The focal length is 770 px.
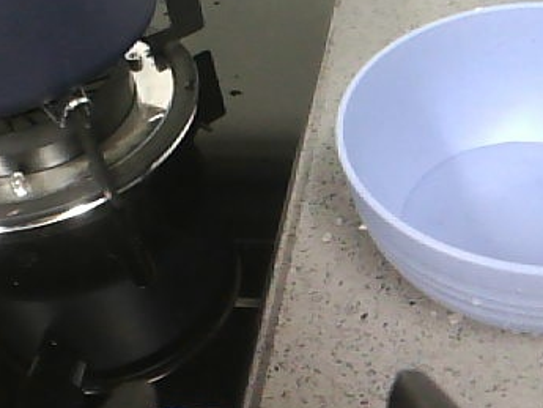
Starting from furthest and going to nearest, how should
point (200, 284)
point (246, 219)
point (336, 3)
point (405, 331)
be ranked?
point (336, 3), point (246, 219), point (200, 284), point (405, 331)

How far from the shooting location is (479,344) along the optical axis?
29.8 centimetres

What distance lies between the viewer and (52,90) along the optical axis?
1.087 feet

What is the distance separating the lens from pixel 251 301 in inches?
12.72

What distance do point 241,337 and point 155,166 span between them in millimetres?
116

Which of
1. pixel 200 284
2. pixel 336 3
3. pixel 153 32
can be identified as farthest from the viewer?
pixel 336 3

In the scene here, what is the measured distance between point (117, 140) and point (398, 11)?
7.69 inches

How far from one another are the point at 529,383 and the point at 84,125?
0.217 meters

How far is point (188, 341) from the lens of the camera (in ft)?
1.024

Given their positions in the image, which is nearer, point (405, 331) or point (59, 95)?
point (405, 331)

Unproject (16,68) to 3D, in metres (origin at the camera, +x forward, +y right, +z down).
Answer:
(0.319, -0.104, -0.055)

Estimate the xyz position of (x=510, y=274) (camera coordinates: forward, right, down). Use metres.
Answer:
(0.232, 0.072, 0.021)

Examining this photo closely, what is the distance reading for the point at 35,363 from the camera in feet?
1.030

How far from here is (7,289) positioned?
347mm

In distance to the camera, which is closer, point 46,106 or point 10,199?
point 46,106

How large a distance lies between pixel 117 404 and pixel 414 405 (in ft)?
0.129

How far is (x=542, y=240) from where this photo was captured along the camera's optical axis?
32.2 centimetres

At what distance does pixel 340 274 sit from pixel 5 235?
164mm

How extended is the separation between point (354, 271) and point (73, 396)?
0.415 feet

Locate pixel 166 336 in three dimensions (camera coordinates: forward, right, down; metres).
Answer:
(0.316, -0.043, 0.054)

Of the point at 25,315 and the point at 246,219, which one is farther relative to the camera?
the point at 246,219

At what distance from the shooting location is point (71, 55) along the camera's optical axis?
328 millimetres

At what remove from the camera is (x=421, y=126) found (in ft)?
1.122
